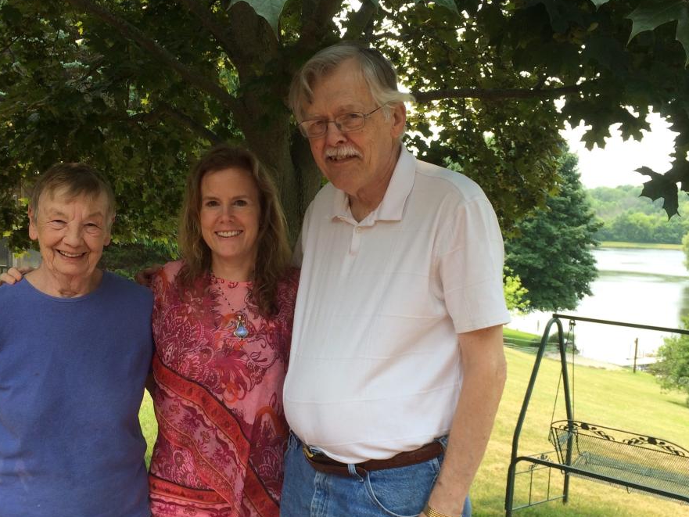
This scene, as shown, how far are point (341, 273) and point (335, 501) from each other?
1.96 ft

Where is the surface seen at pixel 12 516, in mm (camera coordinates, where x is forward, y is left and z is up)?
(2128, 889, -691)

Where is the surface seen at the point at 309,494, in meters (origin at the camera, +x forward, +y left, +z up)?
(2.15, 0.09, -0.63)

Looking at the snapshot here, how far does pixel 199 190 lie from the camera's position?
96.7 inches

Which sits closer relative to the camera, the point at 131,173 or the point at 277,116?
the point at 277,116

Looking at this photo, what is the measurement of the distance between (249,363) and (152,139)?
3.15 metres

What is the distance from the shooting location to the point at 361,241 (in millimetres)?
2162

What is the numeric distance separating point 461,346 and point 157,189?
4.22 m

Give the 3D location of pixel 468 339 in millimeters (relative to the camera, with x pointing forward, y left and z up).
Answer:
(1969, -300, -196)

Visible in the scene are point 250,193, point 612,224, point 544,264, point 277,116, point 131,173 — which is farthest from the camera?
point 612,224

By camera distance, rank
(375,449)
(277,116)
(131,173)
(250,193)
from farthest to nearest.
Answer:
1. (131,173)
2. (277,116)
3. (250,193)
4. (375,449)

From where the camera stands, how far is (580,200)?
4210 cm

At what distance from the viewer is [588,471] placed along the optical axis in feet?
21.0

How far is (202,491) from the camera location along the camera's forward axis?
7.60 feet

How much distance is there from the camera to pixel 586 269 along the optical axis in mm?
42341

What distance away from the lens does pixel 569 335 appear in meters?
7.24

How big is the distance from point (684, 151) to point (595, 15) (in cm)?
69

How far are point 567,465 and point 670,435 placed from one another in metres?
6.64

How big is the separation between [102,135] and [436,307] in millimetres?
3136

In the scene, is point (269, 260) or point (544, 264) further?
point (544, 264)

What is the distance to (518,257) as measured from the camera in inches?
1585

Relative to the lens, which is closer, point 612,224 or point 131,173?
point 131,173

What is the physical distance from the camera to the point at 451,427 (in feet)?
6.62
